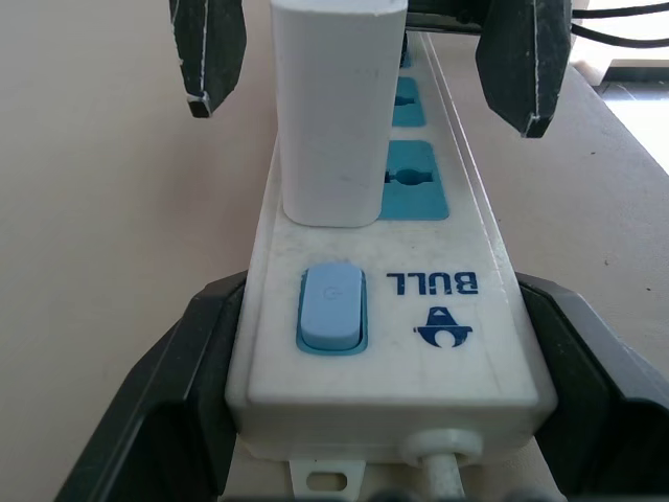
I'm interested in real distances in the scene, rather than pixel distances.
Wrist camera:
(1) How long would a straight line from the spot at (x=456, y=259) to the spot at (x=624, y=260) be?
Solution: approx 0.076 metres
(2) How big is the depth gap between the spot at (x=436, y=225) and the spot at (x=274, y=16)?
Solution: It's 0.024 metres farther away.
(3) From where this photo was taken, how far away is the switch seen at (x=331, y=305)?
Solution: Roughly 0.079 metres from the viewpoint.
(4) The spot at (x=624, y=260) vs the spot at (x=158, y=378): is the first one farther from the camera?
Solution: Yep.
(5) Tell me how far it is between the switch seen at (x=331, y=305) and the spot at (x=463, y=373).
Solution: Best guess: 0.026 metres.
(6) Need depth of the spot at (x=264, y=361) from the camera.
Solution: Maybe 0.072 metres.
(7) From this vantage point, how far off is the spot at (x=456, y=259)?
Solution: Depth: 0.089 metres.
(8) Measure the spot at (x=158, y=378) to the spot at (x=436, y=225), straight line.
Solution: About 0.067 metres apart.
